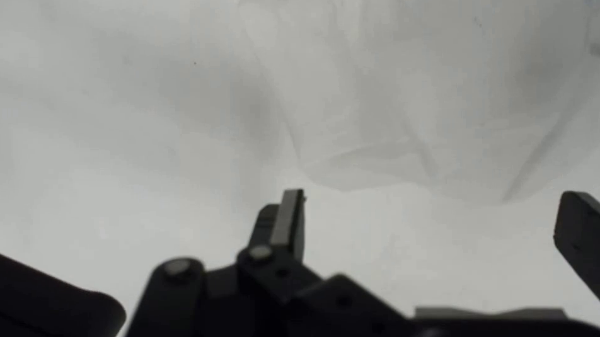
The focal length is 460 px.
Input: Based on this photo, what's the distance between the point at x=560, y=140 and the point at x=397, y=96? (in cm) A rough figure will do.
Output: 12cm.
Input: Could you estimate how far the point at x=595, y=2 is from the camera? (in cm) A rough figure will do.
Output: 27cm.
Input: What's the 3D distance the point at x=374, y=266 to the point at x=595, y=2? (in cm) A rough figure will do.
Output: 26cm.
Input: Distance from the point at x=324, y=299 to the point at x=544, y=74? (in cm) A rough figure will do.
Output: 27cm.
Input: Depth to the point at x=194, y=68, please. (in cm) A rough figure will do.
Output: 35cm.
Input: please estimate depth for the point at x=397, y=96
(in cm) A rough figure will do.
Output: 32cm.
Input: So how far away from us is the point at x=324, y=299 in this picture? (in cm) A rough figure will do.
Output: 9cm.
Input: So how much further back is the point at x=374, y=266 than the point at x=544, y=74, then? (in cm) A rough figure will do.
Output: 11cm.
